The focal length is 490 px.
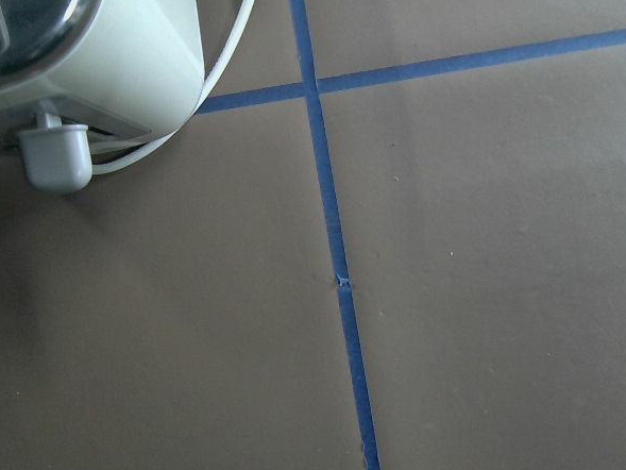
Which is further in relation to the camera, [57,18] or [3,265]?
[3,265]

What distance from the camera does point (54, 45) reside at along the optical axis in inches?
6.27

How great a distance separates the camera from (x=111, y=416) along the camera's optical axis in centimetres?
34.6

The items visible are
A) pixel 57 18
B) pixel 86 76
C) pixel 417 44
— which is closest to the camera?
pixel 57 18

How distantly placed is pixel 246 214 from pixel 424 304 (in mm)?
138

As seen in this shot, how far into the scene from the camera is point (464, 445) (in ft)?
1.145

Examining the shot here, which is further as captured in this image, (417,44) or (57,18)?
(417,44)

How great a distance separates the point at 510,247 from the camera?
13.42 inches

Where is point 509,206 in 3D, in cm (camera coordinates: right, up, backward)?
(13.5, 1.9, -33.9)

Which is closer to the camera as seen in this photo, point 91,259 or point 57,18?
point 57,18

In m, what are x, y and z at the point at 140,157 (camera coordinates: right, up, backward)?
(-0.115, 0.052, -0.330)

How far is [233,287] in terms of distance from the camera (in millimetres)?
341

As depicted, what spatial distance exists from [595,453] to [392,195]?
0.234 m

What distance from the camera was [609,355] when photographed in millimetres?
346

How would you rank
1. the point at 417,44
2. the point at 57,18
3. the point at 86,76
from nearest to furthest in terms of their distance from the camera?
the point at 57,18 < the point at 86,76 < the point at 417,44

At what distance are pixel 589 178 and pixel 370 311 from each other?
0.175m

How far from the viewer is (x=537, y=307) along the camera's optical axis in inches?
13.53

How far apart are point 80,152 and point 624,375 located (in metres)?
0.371

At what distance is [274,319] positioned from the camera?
34.3cm

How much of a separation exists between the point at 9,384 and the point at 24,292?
0.217 ft

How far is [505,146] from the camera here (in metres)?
0.337

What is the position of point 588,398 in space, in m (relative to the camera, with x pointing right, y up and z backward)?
(0.194, -0.115, -0.348)

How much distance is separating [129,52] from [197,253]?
0.542 ft
